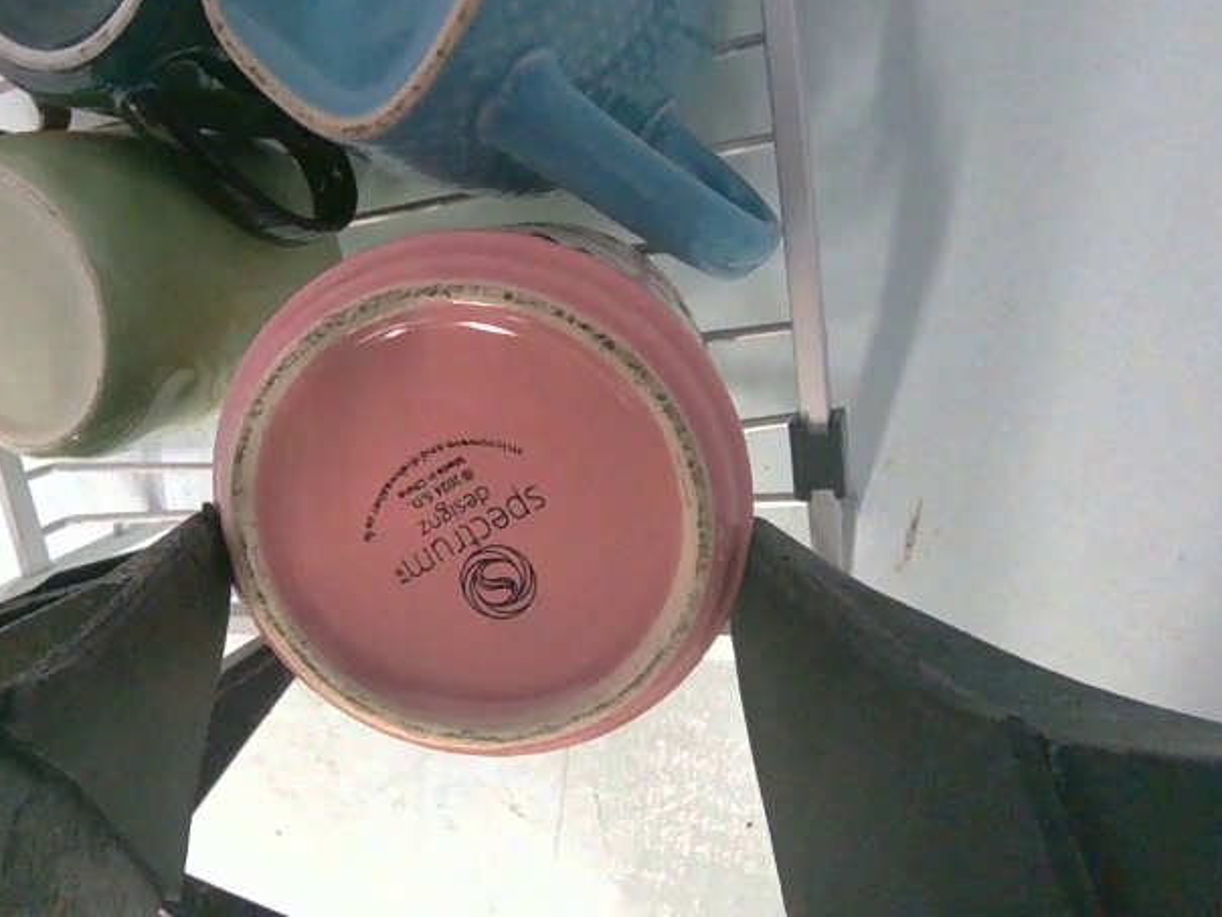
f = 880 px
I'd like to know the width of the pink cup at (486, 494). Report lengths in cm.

It's about 8.0 centimeters across.

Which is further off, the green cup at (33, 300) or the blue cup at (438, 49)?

It's the green cup.

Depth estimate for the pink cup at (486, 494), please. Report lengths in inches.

5.1 inches from the camera.

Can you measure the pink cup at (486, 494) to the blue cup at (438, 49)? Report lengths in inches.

Roughly 2.7 inches.

